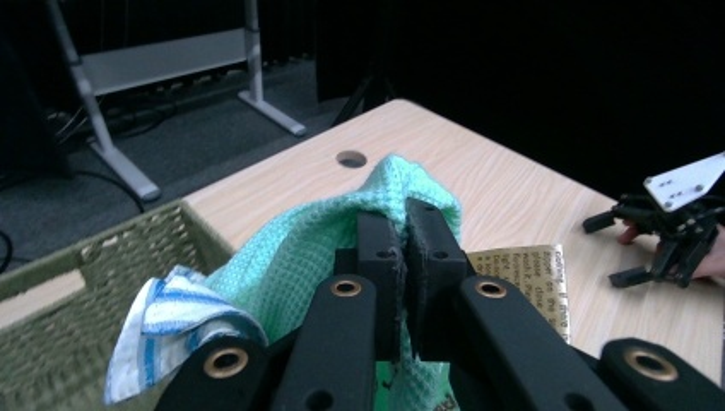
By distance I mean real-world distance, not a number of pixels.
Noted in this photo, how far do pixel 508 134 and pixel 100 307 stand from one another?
1.413 meters

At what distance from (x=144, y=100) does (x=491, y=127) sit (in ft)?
5.650

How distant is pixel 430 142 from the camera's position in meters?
0.665

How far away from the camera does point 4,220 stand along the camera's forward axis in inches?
50.76

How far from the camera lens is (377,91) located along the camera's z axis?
1.833m

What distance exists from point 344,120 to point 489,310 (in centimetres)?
178.0

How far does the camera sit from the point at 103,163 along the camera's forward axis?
61.41 inches

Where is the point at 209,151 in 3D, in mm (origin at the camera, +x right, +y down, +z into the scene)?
(-697, -247, 1685)

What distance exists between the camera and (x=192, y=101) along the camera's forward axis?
6.508 ft

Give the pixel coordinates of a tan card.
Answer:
(524, 286)

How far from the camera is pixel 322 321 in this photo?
61 millimetres

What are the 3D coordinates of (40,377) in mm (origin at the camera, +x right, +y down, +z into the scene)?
(-268, 143, 307)

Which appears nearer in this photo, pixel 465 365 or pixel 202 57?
pixel 465 365

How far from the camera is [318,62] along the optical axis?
67.43 inches

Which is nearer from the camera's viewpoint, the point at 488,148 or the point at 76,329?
the point at 76,329

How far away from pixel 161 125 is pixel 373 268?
6.577ft

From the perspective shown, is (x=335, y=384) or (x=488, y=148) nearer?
(x=335, y=384)

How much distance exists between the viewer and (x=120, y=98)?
182.4 centimetres

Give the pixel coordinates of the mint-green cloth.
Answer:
(342,245)
